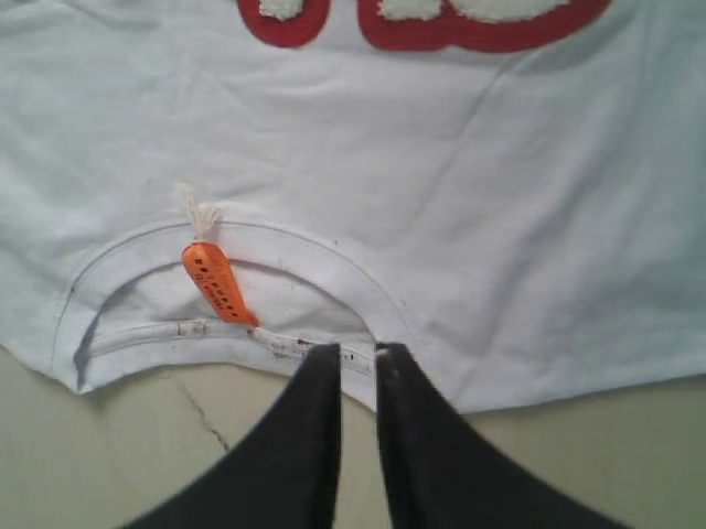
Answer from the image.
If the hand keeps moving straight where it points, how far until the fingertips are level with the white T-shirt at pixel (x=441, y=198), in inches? 4.7 in in the pointing direction.
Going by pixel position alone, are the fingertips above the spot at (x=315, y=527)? Yes.
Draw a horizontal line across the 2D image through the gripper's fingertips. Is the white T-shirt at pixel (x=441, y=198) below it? No.
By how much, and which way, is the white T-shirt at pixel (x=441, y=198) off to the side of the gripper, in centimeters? 3.7 cm to the right, approximately.
